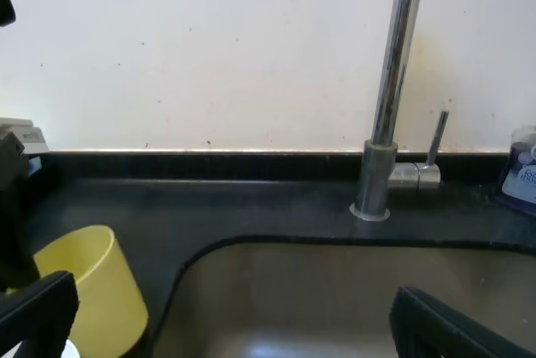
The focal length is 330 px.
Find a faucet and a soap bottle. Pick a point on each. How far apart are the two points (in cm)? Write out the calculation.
Faucet: pixel (386, 174), depth: about 34.2 cm
Soap bottle: pixel (525, 190), depth: about 35.4 cm
Difference in the image plane: about 16.1 cm
Depth difference = 35.4 - 34.2 = 1.2 cm
Straight-line distance = sqrt(difference in the image plane^2 + depth difference^2) = sqrt(16.1^2 + 1.2^2) = 16.1 cm
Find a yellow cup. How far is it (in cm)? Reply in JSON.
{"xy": [83, 253], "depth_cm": 24.4}
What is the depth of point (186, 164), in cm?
45.6
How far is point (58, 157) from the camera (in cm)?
47.0
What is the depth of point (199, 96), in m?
0.438
